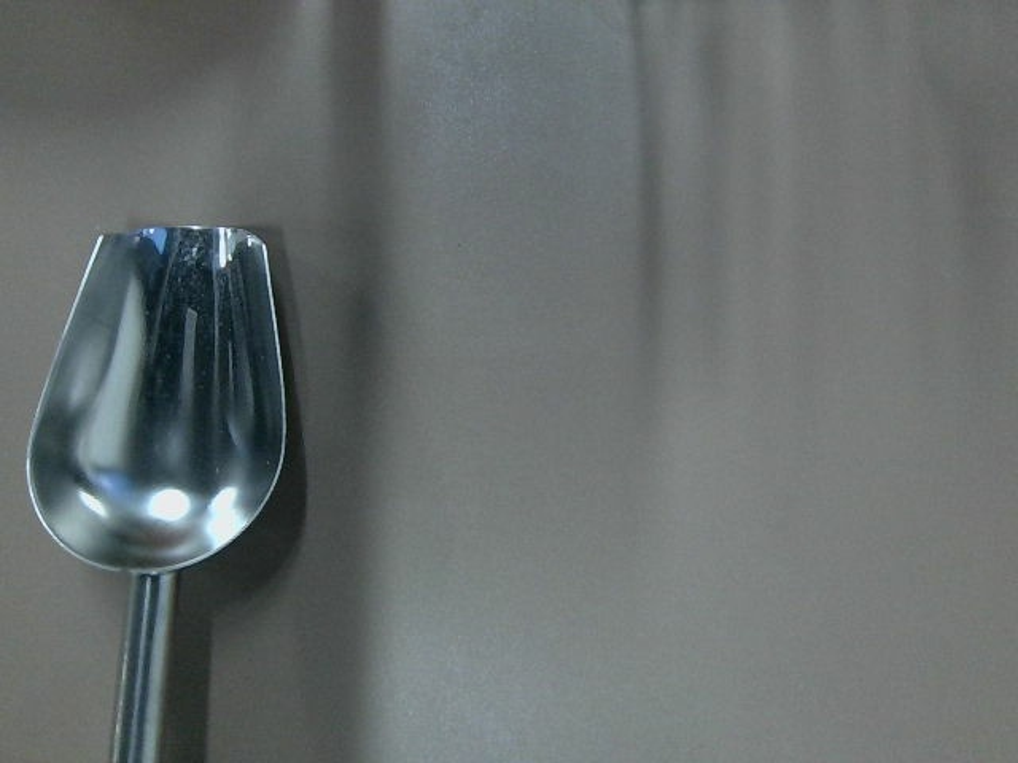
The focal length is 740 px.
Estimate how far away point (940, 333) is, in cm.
33.8
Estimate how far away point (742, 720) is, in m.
0.326
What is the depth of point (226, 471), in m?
0.299
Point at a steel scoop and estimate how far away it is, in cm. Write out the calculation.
Position in the image: (161, 414)
Edges: (31, 495), (274, 495)
Apparent span = 274 - 31 = 243 px
Physical span ≈ 9.0 cm
Depth = focal length * physical span / apparent span = 740 * 9.0 / 243 = 27.4 cm
